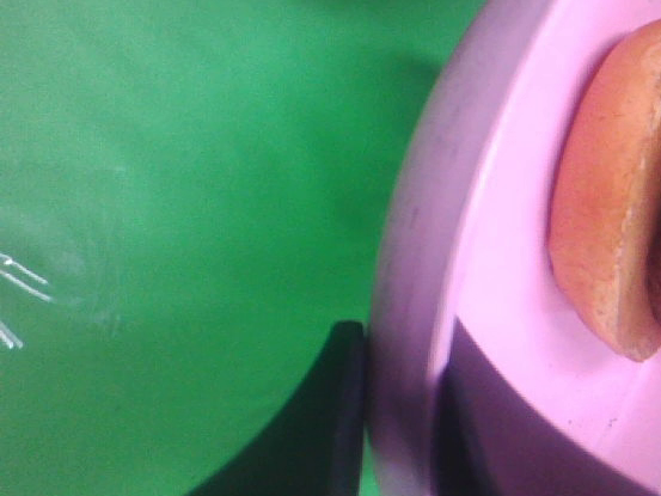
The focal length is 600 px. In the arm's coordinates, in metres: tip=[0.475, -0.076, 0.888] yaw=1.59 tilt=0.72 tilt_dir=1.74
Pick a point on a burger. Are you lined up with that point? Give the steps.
Burger: at (634, 179)
Going straight down, the gripper lands at: (143, 223)
Error right in the image ≈ 0.061 m
Error up in the image ≈ 0.032 m
Image right, in the arm's axes = (cos(yaw), sin(yaw)) = (cos(1.59), sin(1.59)) = (-0.019, 1.000)
Image up, in the arm's axes = (-sin(yaw), cos(yaw)) = (-1.000, -0.019)
Move = error right × image right + error up × image up = 0.061 × (-0.019, 1.000) + 0.032 × (-1.000, -0.019) = (-0.033, 0.060) m
Goal = tip + move = (0.475, -0.076) + (-0.033, 0.060) = (0.442, -0.016) m
Distance to move = √((-0.033)² + 0.060²) = 0.068 m
Lined up (within 0.02 m)? 0.068 ≥ 0.02, so no
